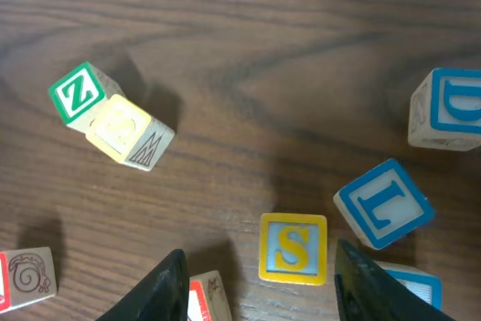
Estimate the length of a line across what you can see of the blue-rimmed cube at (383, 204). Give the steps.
Actual span ≈ 3.0 cm
Edges: (363, 174), (403, 235)
Span in pixels = √((403 - 363)² + (235 - 174)²) = 73 px
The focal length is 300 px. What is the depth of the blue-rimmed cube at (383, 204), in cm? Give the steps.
Distance from the camera = focal length · actual span / span in pixels = 300 · 3.0 / 73 = 12.3 cm
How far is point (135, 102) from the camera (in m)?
0.197
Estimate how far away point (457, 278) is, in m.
0.144
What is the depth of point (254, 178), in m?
0.172
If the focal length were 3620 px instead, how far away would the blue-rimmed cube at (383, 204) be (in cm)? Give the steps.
Distance from the camera = focal length · actual span / span in pixels = 3620 · 3.0 / 73 = 148.8 cm
